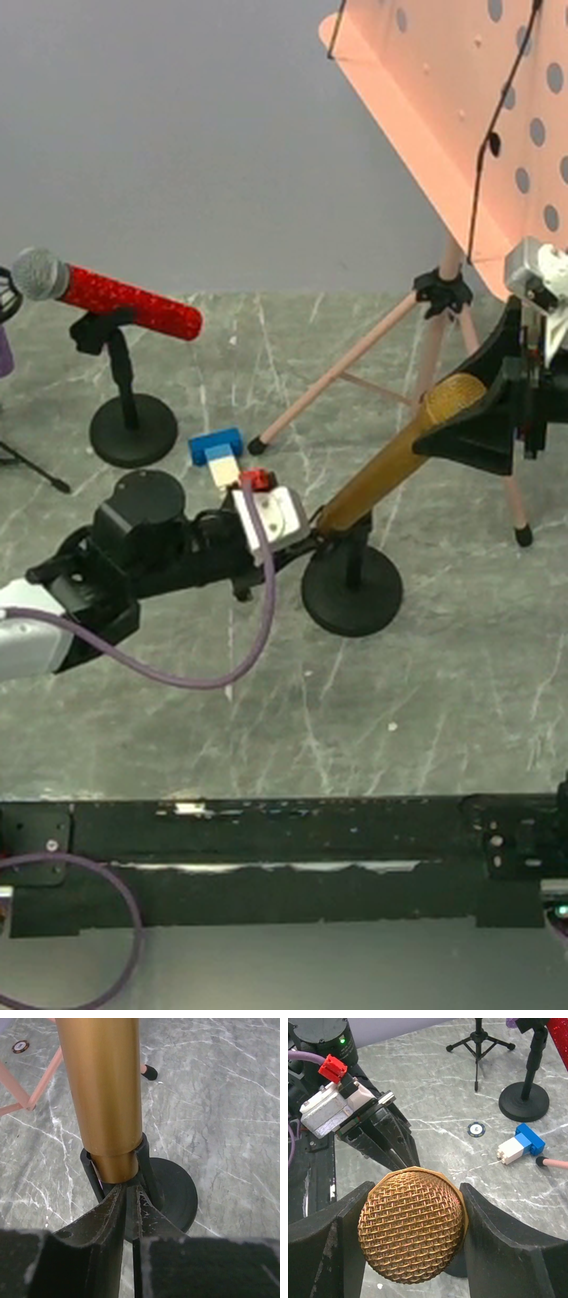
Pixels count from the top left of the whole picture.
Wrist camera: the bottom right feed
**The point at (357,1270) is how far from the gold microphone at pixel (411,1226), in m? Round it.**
Approx. 0.03 m.

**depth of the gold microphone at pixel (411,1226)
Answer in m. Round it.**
Approx. 0.10 m.

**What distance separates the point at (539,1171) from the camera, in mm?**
Approx. 500 mm.

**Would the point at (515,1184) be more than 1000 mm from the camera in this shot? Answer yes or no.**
No.

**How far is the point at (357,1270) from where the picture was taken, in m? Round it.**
Approx. 0.11 m.

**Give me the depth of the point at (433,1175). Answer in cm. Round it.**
Approx. 12 cm.

